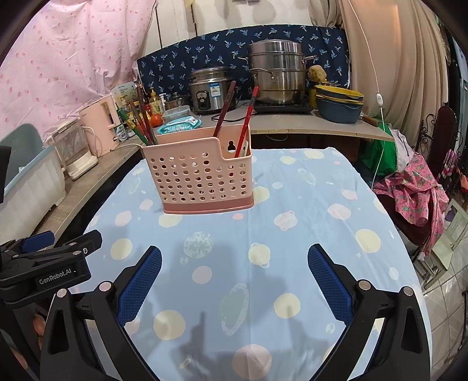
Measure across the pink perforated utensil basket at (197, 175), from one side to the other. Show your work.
Physical size ≈ 16.0 cm
Opposite edges: (195, 129), (203, 213)
Apparent size = sqrt((203 - 195)^2 + (213 - 129)^2) = 84 px
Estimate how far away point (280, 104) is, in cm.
75.0
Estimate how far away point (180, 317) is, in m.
0.194
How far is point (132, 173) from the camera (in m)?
0.508
